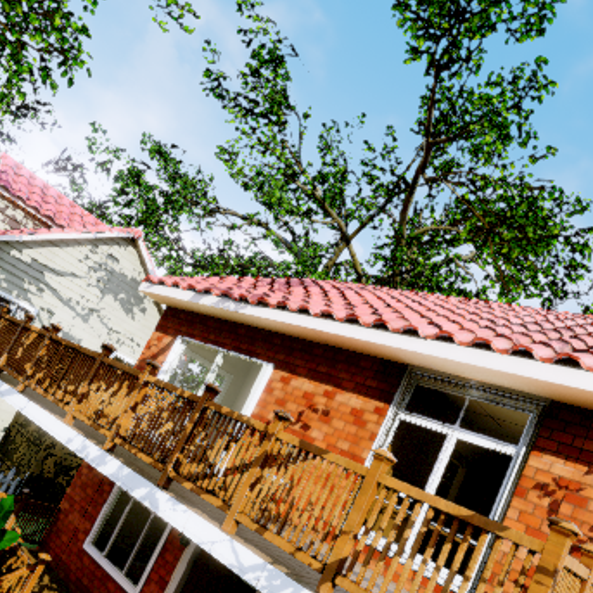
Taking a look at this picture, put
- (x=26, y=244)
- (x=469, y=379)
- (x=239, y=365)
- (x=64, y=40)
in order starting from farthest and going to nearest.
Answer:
1. (x=26, y=244)
2. (x=239, y=365)
3. (x=64, y=40)
4. (x=469, y=379)

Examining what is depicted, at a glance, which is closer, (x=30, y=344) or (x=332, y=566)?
(x=332, y=566)

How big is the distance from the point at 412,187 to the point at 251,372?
8.58 meters

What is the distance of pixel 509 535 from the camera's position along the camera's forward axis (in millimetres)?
3093

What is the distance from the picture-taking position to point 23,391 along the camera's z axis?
26.2 ft

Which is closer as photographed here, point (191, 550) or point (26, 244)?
point (191, 550)

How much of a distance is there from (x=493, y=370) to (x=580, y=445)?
1.22 meters

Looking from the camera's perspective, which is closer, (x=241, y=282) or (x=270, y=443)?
(x=270, y=443)

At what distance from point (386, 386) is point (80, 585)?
265 inches

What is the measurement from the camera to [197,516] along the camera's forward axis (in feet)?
14.9

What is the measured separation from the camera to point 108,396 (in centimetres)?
650

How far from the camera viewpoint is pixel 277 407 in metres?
8.82

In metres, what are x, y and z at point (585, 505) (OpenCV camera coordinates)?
(3.03, 2.21, 5.47)

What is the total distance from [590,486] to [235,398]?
9548mm

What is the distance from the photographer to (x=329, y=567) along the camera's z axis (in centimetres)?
364

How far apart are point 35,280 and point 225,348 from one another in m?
10.6

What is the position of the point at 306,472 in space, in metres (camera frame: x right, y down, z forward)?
(0.08, 1.41, 4.22)

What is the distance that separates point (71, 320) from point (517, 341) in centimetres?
1615

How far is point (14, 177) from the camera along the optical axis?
1846cm

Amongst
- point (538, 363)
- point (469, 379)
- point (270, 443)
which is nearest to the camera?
point (270, 443)

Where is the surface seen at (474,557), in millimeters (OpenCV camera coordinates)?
(1085, 1597, 3154)

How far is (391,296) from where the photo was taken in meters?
11.7

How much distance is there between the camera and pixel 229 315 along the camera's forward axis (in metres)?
10.3
